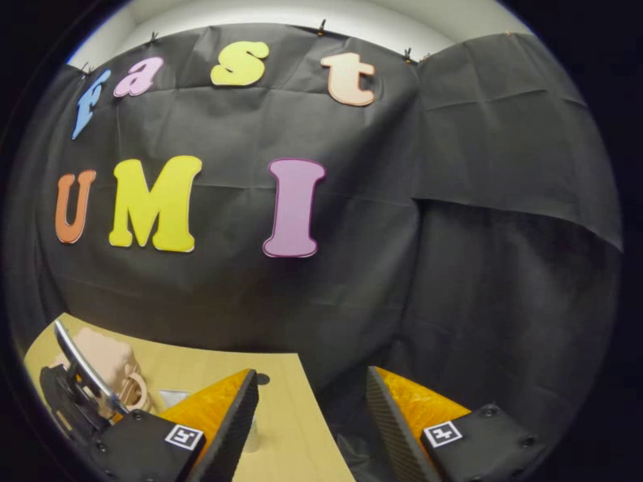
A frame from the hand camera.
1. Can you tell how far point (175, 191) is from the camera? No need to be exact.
about 28 inches
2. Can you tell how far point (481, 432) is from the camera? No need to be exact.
about 2 inches
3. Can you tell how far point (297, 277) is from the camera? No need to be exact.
about 33 inches
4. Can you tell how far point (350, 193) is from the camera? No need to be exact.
about 34 inches
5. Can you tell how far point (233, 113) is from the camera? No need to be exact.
about 29 inches
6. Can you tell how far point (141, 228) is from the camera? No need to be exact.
about 27 inches
